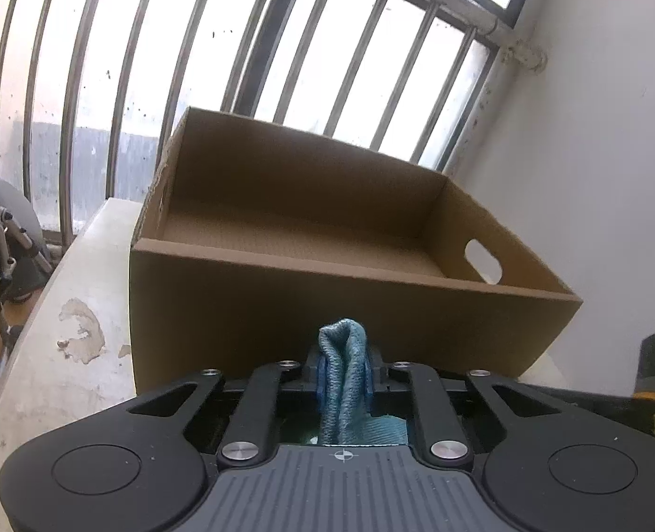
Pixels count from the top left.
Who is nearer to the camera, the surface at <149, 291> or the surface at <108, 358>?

the surface at <149, 291>

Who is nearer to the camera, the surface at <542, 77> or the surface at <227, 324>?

the surface at <227, 324>

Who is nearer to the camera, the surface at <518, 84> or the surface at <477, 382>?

the surface at <477, 382>

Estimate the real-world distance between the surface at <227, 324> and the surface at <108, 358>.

~4.3 in

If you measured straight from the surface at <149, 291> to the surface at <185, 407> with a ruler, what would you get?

~3.3 in

